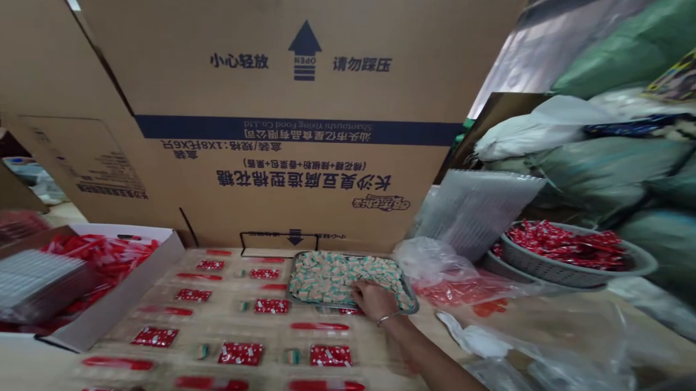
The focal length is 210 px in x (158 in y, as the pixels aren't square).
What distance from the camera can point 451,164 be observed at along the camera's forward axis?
1.680 m

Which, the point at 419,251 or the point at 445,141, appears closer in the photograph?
the point at 445,141

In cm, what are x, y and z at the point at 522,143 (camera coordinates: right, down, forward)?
(77.4, -30.8, 118.9)

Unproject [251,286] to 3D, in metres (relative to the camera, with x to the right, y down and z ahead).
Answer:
(-0.246, 0.312, 0.467)

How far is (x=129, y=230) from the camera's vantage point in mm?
493

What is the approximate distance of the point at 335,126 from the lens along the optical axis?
16.88 inches

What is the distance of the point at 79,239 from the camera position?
45.9 centimetres

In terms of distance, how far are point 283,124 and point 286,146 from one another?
53mm

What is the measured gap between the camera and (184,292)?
0.407m

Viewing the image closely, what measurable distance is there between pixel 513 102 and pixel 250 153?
1.359 metres

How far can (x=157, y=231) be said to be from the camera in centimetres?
48.7

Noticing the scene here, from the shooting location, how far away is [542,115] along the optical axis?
1119mm

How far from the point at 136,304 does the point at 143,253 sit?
0.190 meters

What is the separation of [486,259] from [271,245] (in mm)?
645

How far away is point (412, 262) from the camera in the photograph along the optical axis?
60.9 centimetres

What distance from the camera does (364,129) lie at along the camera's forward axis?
0.442 m

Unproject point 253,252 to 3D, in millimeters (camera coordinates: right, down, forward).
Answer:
(-295, 237, 586)

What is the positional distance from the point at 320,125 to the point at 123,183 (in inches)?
20.63

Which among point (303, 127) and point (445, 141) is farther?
point (445, 141)

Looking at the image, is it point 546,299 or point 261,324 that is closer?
point 261,324

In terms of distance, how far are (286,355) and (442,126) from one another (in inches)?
25.56
